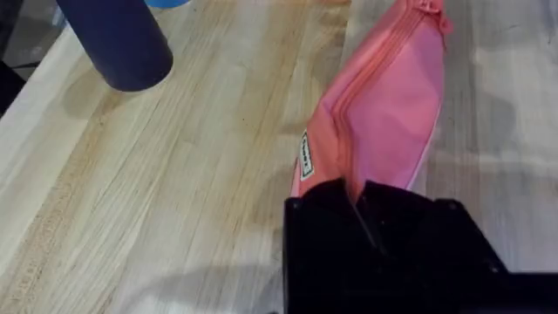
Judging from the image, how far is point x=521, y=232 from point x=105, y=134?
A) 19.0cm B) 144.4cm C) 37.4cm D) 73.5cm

C

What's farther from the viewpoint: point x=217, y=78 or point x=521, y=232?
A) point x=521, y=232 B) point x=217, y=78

B

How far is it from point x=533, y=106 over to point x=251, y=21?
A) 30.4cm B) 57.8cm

A

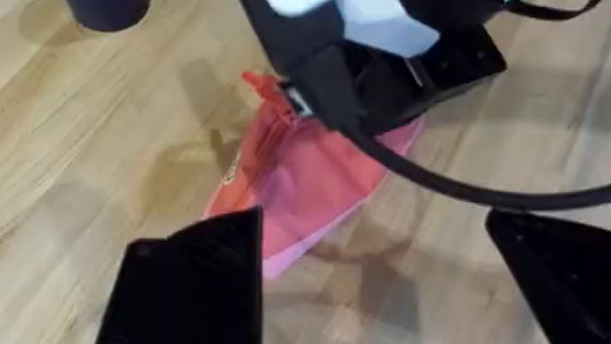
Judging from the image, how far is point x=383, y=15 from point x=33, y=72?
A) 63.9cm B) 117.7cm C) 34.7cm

C

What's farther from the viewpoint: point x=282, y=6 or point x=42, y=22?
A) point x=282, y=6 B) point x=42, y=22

B

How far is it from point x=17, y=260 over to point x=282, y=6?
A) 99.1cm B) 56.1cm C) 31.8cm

C

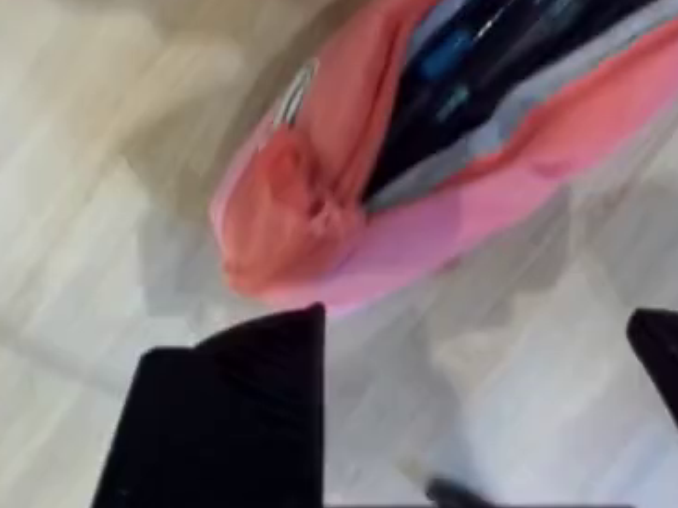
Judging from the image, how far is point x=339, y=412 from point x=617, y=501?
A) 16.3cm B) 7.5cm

A

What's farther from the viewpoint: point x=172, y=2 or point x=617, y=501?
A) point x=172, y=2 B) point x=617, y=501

B

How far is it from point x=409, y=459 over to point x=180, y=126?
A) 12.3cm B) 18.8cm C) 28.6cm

B

